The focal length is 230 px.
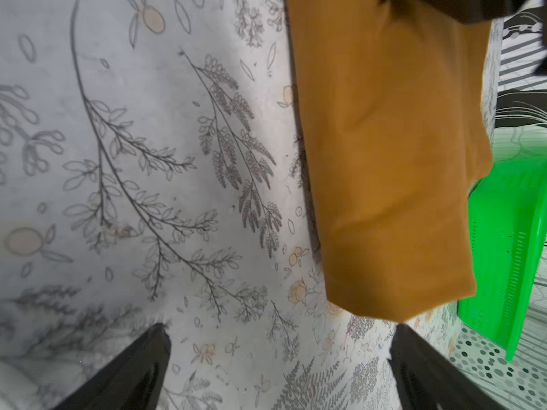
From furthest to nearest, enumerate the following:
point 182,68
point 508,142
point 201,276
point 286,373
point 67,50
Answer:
point 508,142, point 286,373, point 201,276, point 182,68, point 67,50

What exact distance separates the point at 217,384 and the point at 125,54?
16.6 centimetres

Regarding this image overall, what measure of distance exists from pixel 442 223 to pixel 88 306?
173mm

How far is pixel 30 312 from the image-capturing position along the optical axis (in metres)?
0.085

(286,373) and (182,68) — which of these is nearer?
(182,68)

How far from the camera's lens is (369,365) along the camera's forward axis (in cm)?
26.9

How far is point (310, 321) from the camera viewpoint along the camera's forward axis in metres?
0.187

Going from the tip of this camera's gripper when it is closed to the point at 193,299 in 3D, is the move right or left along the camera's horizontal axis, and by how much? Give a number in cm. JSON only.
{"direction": "left", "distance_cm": 4.5}

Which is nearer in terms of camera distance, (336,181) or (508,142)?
(336,181)

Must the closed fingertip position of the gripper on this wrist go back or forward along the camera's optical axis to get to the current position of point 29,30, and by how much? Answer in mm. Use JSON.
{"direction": "back", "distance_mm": 20}

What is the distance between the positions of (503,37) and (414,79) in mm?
532

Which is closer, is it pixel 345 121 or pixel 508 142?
pixel 345 121

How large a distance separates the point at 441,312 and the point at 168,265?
1.728 feet

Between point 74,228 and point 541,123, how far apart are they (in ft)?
2.396

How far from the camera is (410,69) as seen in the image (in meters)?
0.123

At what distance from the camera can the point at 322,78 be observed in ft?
0.377

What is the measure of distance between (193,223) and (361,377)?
0.877 feet

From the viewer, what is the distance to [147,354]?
81mm

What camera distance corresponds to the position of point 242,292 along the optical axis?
141 millimetres

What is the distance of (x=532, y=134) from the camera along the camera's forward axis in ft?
1.524

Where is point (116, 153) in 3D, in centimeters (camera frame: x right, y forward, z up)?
(-6.3, 9.3, 1.9)

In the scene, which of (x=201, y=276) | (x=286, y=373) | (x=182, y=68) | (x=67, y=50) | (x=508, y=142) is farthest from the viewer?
(x=508, y=142)

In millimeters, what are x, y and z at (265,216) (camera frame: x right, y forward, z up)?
(-5, 142, -6)

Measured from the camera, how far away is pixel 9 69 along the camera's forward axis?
7.4cm

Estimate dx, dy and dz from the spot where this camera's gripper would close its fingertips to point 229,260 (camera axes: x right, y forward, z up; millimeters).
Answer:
(-28, 37, 21)

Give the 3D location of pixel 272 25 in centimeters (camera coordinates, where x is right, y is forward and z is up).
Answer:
(-0.1, 12.6, 9.2)

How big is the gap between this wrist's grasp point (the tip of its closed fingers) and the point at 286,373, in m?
0.110
